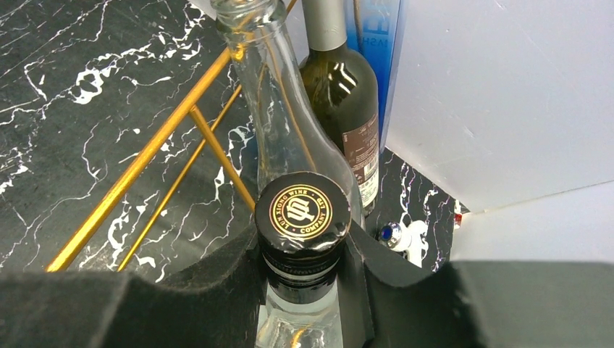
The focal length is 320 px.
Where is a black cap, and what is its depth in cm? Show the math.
Pixel: (303, 217)
Endpoints: (294, 172), (314, 275)
Apparent size = sqrt((314 - 294)**2 + (275 - 172)**2) = 105 px
Real size ~ 3.6 cm
Distance = focal length * real size / apparent size = 320 * 3.6 / 105 = 11.0 cm
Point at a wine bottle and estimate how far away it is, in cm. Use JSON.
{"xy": [339, 80], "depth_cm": 24.6}
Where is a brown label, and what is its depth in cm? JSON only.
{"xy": [361, 146], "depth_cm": 28.0}
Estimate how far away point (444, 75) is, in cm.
39.9
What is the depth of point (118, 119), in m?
0.317
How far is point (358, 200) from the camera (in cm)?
24.6
